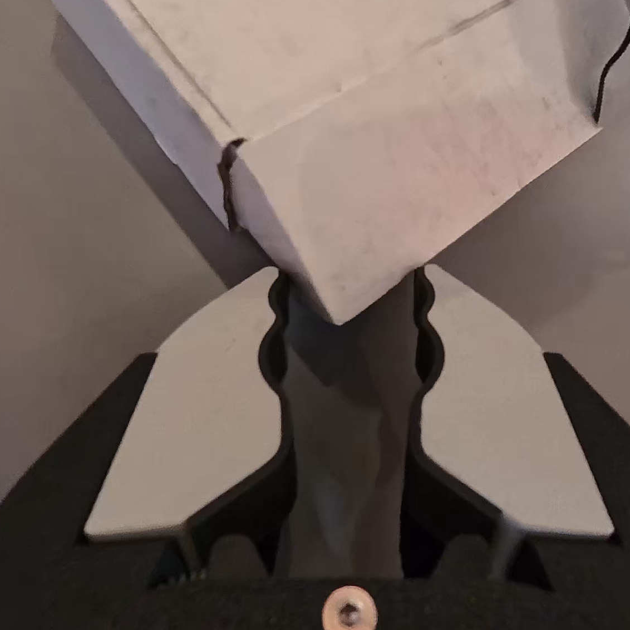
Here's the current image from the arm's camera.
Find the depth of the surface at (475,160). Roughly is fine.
about 0.13 m
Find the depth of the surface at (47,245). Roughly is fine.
about 0.15 m
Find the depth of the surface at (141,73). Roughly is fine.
about 0.12 m
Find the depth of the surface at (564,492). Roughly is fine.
about 0.06 m
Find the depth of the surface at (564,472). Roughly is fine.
about 0.07 m
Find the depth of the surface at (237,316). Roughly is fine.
about 0.11 m
